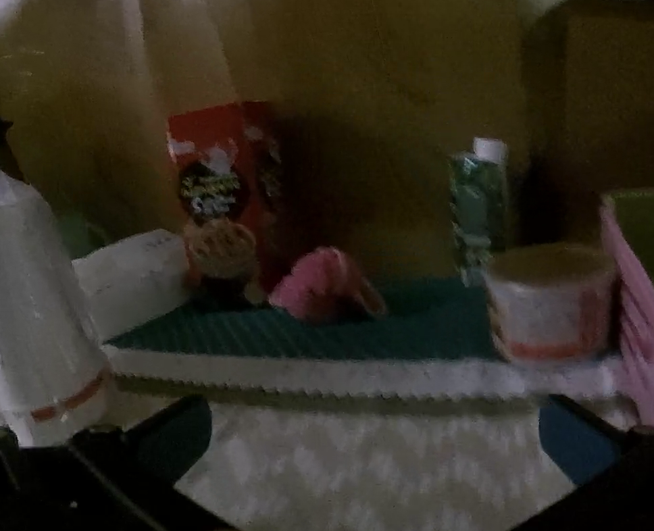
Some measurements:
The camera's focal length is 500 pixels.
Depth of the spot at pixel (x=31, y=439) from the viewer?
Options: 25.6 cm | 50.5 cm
25.6 cm
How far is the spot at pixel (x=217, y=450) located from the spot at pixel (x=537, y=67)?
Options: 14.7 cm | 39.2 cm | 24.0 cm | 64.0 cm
39.2 cm
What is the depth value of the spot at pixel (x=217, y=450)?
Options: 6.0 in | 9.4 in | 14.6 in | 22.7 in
9.4 in
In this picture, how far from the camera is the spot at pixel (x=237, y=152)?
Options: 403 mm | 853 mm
403 mm
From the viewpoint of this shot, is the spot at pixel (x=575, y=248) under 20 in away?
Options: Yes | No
Yes
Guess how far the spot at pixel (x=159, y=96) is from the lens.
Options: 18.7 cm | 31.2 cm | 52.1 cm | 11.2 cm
52.1 cm
